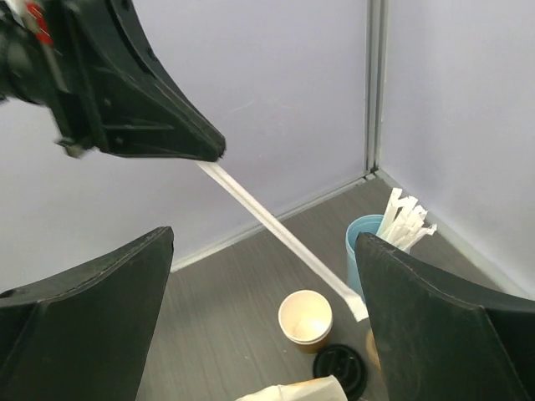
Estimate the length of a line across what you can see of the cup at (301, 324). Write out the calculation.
True span ≈ 8.8 cm
Opposite edges: (288, 338), (326, 300)
Span in pixels = √((326 - 288)² + (338 - 300)²) = 54 px
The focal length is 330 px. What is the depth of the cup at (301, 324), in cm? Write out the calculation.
Depth = focal length × true span / span in pixels = 330 × 8.8 / 54 = 53.8 cm
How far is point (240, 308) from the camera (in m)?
0.685
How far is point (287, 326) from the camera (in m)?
0.535
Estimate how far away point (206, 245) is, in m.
0.861
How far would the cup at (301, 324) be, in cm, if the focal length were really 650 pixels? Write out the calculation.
Depth = focal length × true span / span in pixels = 650 × 8.8 / 54 = 105.9 cm
